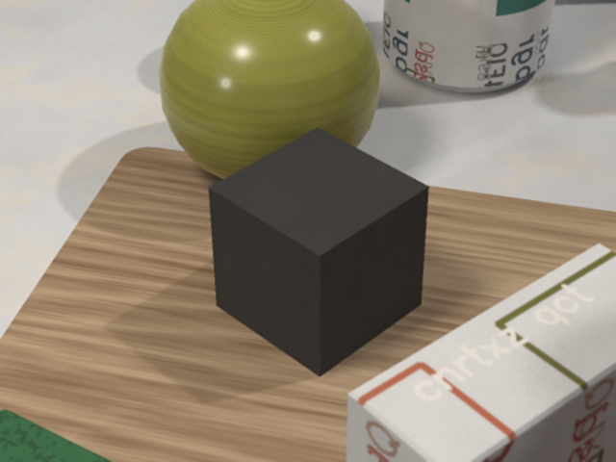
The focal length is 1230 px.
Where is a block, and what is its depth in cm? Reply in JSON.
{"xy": [319, 247], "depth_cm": 34.4}
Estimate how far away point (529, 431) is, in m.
0.23
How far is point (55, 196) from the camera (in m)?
0.45
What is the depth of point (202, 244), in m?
0.42
